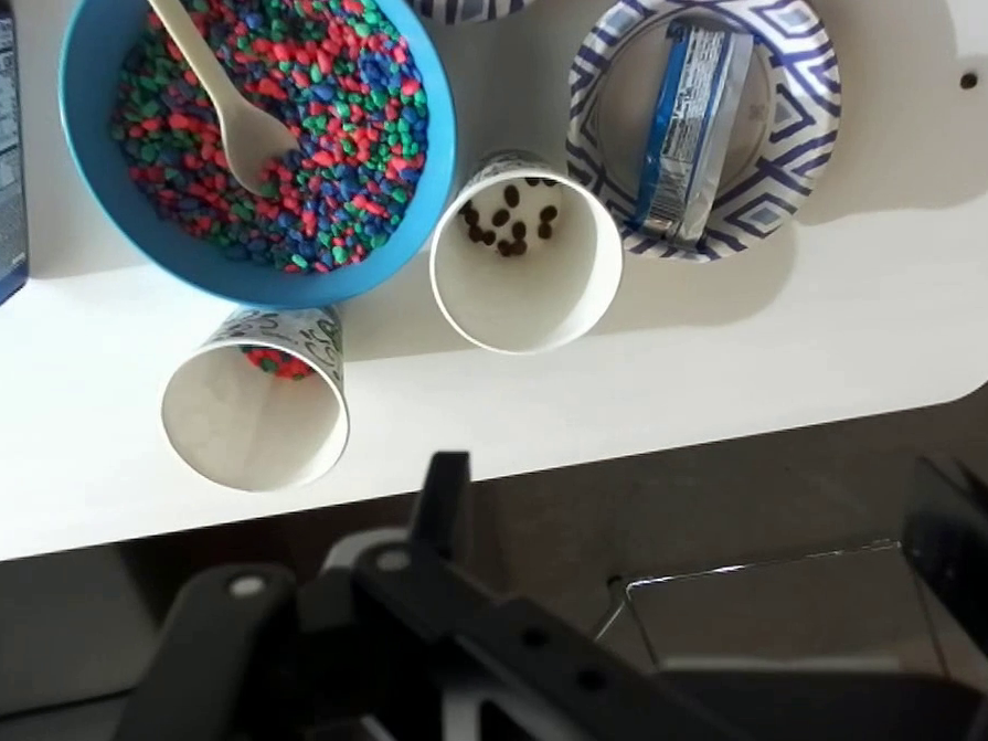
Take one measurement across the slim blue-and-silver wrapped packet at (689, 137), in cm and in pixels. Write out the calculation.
Actual span ≈ 4.2 cm
Endpoints: (650, 130), (727, 145)
Span in the image = √((727 - 650)² + (145 - 130)²) = 78 px
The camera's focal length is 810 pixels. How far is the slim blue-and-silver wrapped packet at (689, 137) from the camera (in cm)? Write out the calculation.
Depth = focal length · actual span / span in the image = 810 · 4.2 / 78 = 43.6 cm
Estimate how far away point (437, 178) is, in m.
0.40
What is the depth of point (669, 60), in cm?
42.8
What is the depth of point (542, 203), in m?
0.46
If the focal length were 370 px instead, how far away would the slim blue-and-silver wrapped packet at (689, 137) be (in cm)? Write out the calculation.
Depth = focal length · actual span / span in the image = 370 · 4.2 / 78 = 19.9 cm
